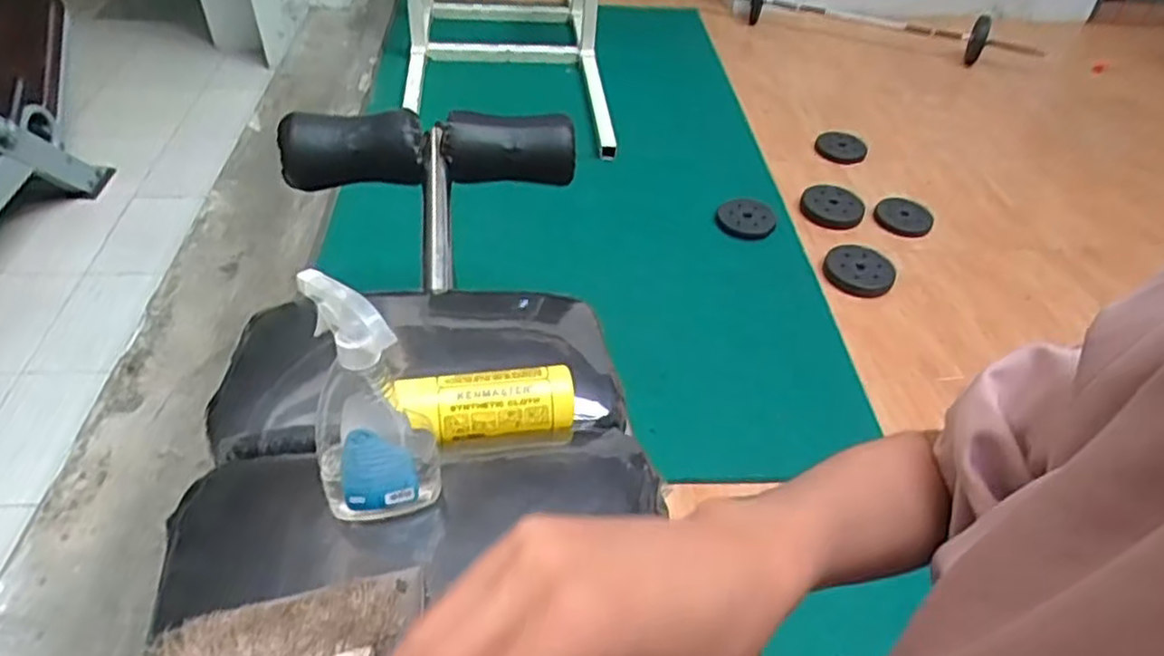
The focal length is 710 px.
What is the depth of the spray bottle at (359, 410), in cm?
59.8
